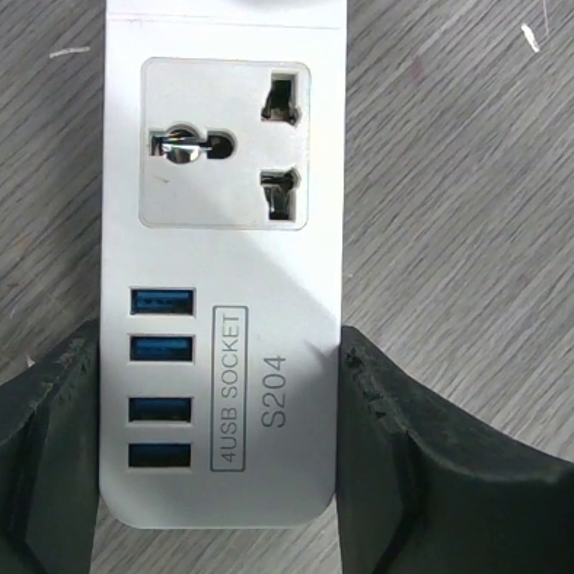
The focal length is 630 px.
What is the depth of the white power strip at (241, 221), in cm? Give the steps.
Physical span: about 4.7 cm
Edge pixels: (103, 219), (341, 224)
Span in the image = sqrt((341 - 103)^2 + (224 - 219)^2) = 238 px
Depth = focal length * physical span / span in the image = 630 * 4.7 / 238 = 12.4 cm
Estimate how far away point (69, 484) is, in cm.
10.9
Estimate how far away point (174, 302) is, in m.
0.12
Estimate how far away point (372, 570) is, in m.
0.10
